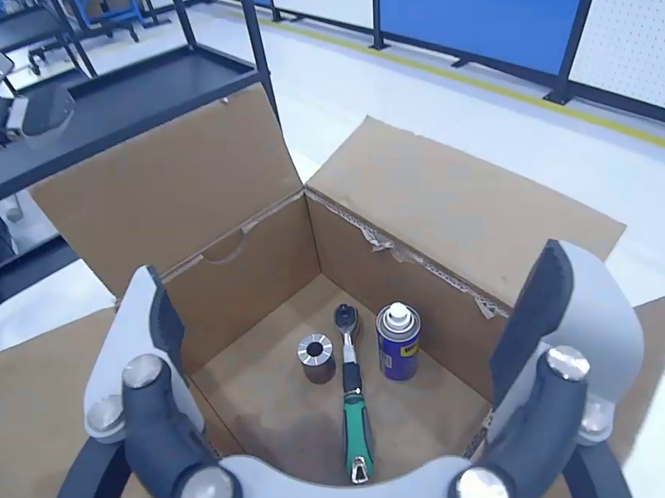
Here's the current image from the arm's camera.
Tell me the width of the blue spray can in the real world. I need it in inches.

1.6 inches

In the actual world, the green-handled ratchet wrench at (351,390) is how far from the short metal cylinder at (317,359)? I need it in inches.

2.0 inches

